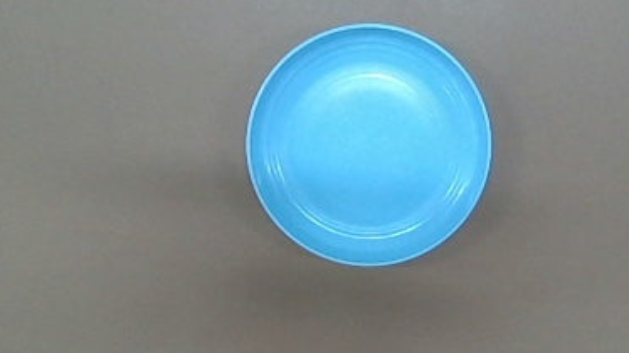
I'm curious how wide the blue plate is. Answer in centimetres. Probably around 19.5 centimetres.
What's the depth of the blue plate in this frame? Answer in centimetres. That's 53.9 centimetres.
